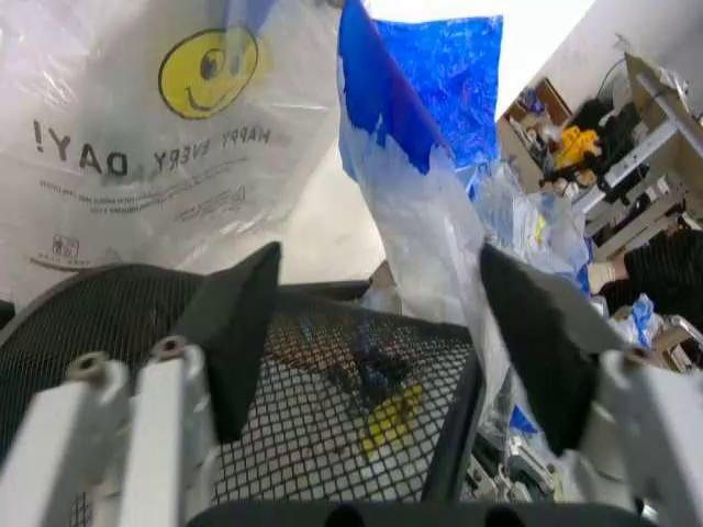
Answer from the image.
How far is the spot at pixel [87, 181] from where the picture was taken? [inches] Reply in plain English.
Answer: The range from the camera to the spot at pixel [87, 181] is 9.0 in.
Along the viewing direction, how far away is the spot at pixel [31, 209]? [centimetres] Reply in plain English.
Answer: In camera coordinates, the spot at pixel [31, 209] has a depth of 22.5 cm.
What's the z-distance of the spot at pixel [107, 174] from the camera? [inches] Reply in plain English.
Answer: Along the camera's viewing axis, the spot at pixel [107, 174] is 9.1 in out.
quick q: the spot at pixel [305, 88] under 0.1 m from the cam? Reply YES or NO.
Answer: NO
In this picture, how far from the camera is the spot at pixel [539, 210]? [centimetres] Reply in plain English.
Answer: The estimated depth of the spot at pixel [539, 210] from the camera is 105.0 cm.
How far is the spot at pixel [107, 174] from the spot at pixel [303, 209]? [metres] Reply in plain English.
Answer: The vector from the spot at pixel [107, 174] to the spot at pixel [303, 209] has a length of 0.305 m.
